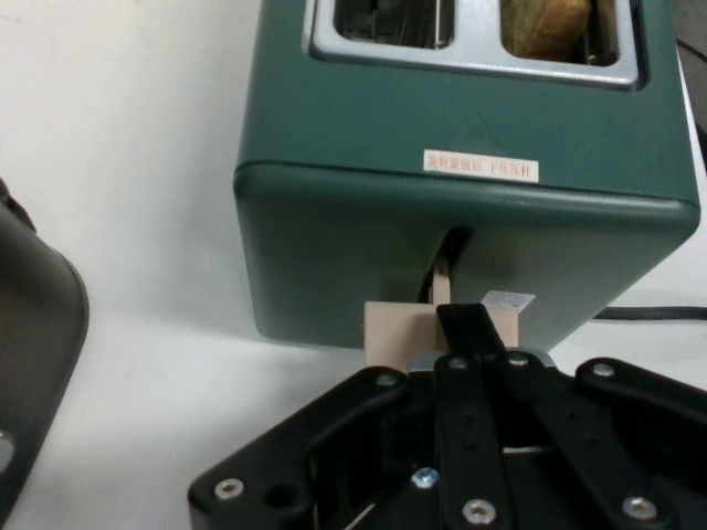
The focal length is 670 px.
the lever at 398,332 range from camera: 8in
pixel 72,512 z-depth: 12in
direct distance pixel 336,282–pixel 306,337: 3in
depth reading for pixel 591,464: 4in
depth reading for pixel 29,360: 11in
pixel 306,337 or pixel 462,501 farther away: pixel 306,337
depth of pixel 336,282: 9in
pixel 536,289 observed depth: 9in
